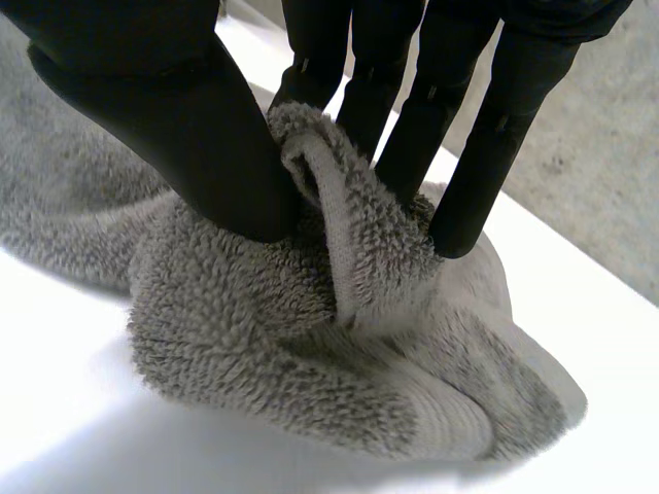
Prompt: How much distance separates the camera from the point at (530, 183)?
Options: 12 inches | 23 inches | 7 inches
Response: 23 inches

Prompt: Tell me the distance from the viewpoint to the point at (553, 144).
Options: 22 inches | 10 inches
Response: 22 inches

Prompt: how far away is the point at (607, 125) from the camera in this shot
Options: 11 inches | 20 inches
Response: 20 inches

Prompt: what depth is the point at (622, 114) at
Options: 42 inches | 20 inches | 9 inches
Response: 20 inches

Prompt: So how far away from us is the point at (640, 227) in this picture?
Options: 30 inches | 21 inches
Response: 21 inches

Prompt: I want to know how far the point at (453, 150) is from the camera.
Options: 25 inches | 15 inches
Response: 25 inches

